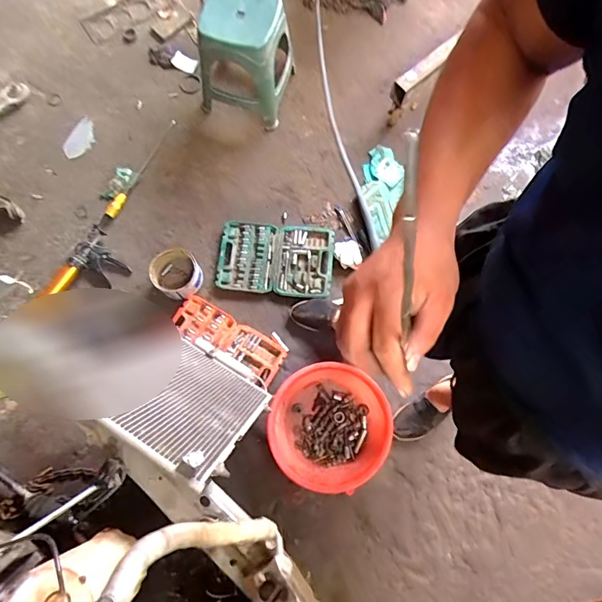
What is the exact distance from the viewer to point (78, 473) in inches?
52.60

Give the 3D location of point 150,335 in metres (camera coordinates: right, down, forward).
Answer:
(-0.545, 0.123, 1.560)

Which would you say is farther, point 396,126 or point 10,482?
point 396,126

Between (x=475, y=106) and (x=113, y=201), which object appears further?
(x=113, y=201)

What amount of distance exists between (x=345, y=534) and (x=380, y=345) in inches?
46.21

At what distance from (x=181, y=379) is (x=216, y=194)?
77.2 centimetres

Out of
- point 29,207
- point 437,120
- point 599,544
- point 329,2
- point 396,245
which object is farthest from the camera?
point 329,2

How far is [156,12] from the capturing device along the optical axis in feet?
5.611

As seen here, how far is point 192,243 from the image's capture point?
1511mm

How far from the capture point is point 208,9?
1.343m

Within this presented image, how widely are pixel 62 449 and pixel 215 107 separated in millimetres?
1286

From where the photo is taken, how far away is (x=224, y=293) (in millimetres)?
1477

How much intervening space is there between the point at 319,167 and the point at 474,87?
1.270 m

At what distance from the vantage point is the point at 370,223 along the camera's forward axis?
157.2 cm

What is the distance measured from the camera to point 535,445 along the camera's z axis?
1.800ft

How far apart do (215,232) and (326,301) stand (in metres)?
0.487

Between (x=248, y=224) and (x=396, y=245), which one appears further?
(x=248, y=224)

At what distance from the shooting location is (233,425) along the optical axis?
1.024m

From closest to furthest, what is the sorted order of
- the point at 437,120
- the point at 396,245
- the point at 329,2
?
the point at 396,245
the point at 437,120
the point at 329,2

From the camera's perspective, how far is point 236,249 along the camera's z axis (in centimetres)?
149.9

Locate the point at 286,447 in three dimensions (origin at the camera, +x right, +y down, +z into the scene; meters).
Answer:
(-0.046, 0.453, 1.334)

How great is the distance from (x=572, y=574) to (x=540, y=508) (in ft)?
0.611

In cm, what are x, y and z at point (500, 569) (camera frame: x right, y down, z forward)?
(58.7, 79.2, 127.0)
